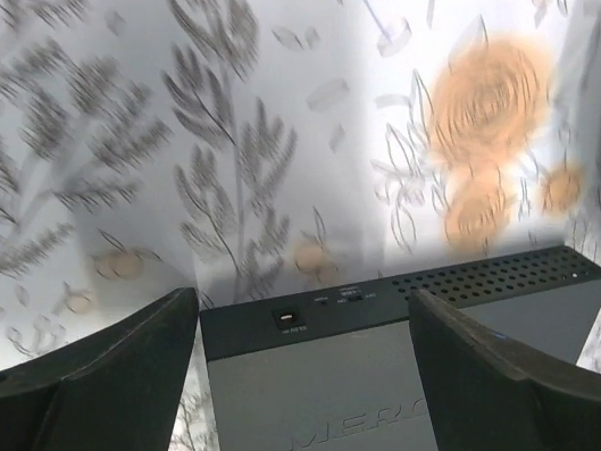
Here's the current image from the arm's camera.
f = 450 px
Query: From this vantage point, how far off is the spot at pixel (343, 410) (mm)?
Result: 161 millimeters
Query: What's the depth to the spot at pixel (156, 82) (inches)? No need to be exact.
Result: 5 inches
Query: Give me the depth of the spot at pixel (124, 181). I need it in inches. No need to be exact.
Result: 5 inches
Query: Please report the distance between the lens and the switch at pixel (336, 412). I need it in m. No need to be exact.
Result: 0.16 meters
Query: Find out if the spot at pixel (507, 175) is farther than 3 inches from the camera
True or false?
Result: true
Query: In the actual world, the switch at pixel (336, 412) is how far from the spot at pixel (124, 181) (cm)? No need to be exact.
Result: 11 centimeters
